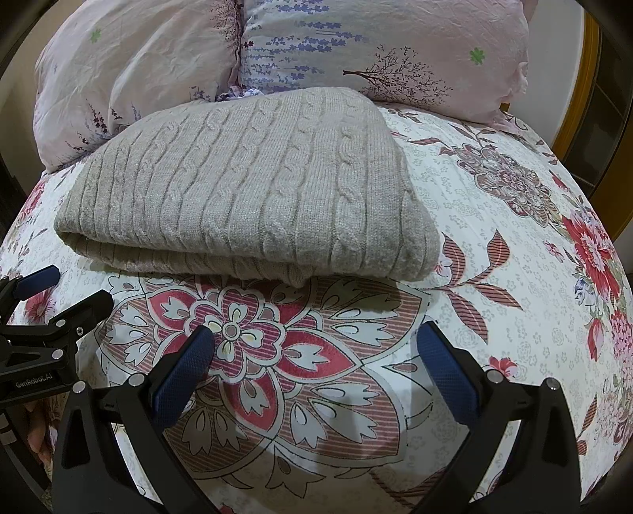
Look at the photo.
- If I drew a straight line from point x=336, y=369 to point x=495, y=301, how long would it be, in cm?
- ~9.9 centimeters
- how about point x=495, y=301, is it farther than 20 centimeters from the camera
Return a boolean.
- false
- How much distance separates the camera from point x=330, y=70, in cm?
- ~22.9 centimeters
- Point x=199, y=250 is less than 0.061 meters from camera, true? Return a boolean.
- false
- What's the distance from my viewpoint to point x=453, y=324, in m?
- ~0.108 meters
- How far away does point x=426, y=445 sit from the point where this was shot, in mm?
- ~75 millimeters
